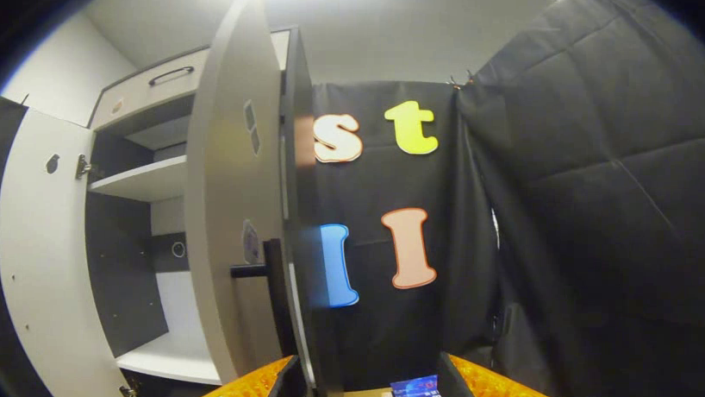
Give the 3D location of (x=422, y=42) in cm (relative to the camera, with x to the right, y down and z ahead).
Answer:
(34.5, -96.5, 122.3)

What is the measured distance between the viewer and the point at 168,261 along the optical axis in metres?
0.651

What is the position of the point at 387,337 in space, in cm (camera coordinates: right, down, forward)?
(12.5, 57.2, 88.4)

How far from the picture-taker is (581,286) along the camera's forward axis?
1.592ft

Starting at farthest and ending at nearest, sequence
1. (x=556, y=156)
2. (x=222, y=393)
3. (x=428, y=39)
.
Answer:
(x=428, y=39)
(x=556, y=156)
(x=222, y=393)

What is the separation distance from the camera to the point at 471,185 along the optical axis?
100.4cm

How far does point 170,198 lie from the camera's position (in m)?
0.656

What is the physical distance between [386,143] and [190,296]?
904mm

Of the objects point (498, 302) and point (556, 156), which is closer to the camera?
point (556, 156)

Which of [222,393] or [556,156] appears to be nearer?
[222,393]

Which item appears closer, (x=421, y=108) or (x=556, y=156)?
(x=556, y=156)

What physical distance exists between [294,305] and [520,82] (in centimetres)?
90.7

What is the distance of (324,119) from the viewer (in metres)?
1.035

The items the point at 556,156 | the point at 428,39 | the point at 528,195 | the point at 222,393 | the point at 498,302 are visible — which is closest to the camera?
the point at 222,393

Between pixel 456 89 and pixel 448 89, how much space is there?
3.6 cm

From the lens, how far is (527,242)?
28.52 inches

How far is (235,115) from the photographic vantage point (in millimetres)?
214

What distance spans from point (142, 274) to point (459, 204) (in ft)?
3.623

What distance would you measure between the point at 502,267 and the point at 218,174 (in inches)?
38.80

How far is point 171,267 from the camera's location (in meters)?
0.649

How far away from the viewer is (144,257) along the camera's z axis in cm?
59.8

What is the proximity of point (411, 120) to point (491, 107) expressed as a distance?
341 mm

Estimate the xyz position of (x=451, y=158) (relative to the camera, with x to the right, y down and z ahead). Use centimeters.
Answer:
(39.6, -19.6, 106.5)
